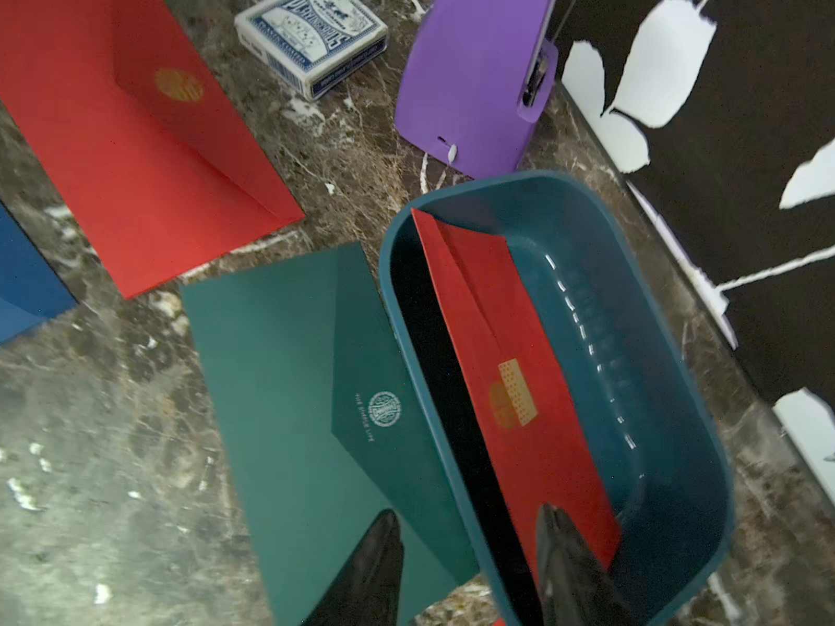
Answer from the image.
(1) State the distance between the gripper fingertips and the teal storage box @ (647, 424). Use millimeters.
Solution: It's 203 mm.
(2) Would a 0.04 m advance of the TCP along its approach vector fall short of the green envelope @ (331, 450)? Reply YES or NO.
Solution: YES.
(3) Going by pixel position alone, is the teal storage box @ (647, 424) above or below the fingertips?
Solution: In the frame, the teal storage box @ (647, 424) is above the fingertips.
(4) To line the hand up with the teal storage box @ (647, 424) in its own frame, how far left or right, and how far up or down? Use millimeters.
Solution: It's 128 mm to the right and 86 mm down in the gripper's frame.
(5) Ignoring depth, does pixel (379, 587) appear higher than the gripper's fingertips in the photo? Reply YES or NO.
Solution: NO.
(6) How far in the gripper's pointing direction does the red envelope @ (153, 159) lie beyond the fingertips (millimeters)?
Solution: Roughly 181 mm ahead of the tips.
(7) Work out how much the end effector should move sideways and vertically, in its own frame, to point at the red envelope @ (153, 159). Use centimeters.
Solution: The alignment correction needed for the red envelope @ (153, 159) in the gripper frame is 20.3 cm to the left and 7.4 cm up.
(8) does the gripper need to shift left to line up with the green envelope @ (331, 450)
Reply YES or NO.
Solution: YES.
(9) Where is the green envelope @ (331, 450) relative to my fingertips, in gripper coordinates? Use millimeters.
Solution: The fingertips will meet the green envelope @ (331, 450) after a gripper-frame move of 84 mm to the left, 72 mm down and 94 mm forward.
